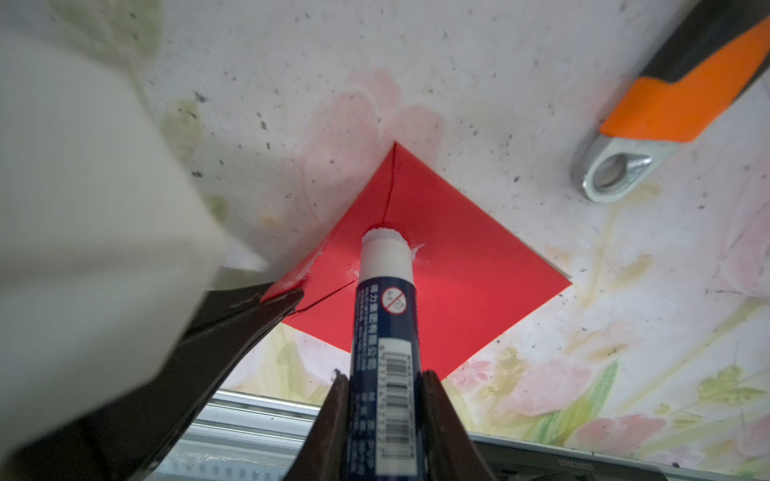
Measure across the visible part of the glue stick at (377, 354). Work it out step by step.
Actual size ≈ 2.2 cm
Opposite edges: (351, 354), (419, 354)
Size in pixels = 419 - 351 = 68 px
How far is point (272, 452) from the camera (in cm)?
21.8
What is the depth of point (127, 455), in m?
0.06
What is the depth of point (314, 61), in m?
0.09
